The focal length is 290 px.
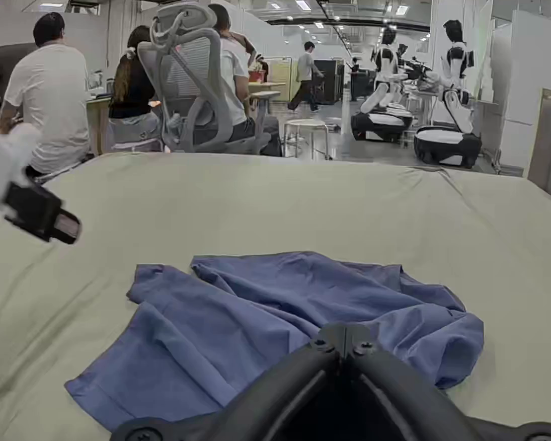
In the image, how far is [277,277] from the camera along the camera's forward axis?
0.45 m

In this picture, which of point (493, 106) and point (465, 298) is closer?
point (465, 298)

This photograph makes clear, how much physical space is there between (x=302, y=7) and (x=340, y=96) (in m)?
2.97

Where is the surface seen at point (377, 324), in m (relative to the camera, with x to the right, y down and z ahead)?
(0.120, 0.131, 0.324)

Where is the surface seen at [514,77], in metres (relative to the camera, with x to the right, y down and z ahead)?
(2.253, -1.407, 1.853)

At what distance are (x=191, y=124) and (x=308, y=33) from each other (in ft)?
23.36

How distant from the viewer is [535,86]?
5.805 ft

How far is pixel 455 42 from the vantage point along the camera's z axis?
2.05 m

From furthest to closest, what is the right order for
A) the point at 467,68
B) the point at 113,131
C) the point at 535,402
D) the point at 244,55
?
1. the point at 467,68
2. the point at 113,131
3. the point at 244,55
4. the point at 535,402

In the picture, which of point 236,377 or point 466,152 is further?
point 466,152

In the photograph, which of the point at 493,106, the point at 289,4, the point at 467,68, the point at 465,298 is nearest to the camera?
the point at 465,298

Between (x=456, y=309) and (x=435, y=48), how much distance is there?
586.6cm

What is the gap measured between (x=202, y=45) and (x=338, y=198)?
3.008 feet

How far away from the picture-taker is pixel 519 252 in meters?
0.43

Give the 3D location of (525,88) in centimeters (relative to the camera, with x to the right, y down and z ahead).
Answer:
(238.3, -131.0, 183.5)

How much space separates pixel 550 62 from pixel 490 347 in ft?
10.41

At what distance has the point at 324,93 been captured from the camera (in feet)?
21.35

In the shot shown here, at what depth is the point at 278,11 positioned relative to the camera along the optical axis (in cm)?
672.0

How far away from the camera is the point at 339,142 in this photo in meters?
3.50

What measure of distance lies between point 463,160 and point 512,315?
8.659 feet

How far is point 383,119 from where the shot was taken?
3.31 meters

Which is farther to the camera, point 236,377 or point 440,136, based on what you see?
point 440,136

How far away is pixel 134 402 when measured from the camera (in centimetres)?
26.2
